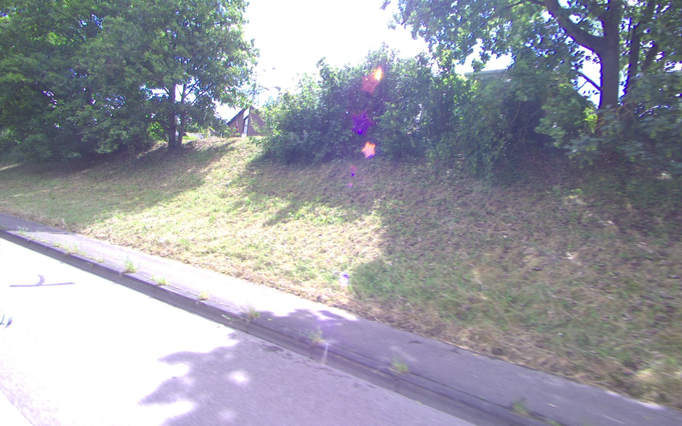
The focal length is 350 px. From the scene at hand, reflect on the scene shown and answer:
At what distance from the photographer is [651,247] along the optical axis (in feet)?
19.3

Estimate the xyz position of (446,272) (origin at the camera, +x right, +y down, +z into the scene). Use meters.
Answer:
(1.81, 0.84, 6.10)

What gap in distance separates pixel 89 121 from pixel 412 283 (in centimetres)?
1854

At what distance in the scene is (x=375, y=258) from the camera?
6.81 m

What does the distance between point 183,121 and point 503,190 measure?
57.1 feet

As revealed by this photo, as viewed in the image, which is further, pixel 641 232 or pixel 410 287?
pixel 641 232

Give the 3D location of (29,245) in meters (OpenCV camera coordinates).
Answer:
(-7.14, 0.51, 7.99)

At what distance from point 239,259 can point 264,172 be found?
7.32 m

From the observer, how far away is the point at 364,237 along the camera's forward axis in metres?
7.91

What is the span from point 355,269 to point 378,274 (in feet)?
1.63

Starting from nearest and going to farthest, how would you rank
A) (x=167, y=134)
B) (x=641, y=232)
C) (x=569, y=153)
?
(x=569, y=153) < (x=641, y=232) < (x=167, y=134)

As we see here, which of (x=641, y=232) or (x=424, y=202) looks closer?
(x=641, y=232)

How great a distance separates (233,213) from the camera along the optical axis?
407 inches

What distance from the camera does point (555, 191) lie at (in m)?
8.28

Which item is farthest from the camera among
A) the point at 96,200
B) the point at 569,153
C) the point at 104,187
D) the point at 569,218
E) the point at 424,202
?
the point at 104,187

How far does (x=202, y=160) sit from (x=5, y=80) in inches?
413

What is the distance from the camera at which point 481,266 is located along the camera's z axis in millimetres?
6201

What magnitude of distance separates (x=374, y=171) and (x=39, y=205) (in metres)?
13.0

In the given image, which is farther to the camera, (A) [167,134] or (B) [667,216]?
(A) [167,134]

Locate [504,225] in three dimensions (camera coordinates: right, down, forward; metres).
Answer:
(3.43, 0.06, 7.43)

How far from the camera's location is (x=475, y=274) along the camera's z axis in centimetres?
591

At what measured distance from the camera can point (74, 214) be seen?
1184 centimetres

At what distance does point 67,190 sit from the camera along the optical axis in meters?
16.2
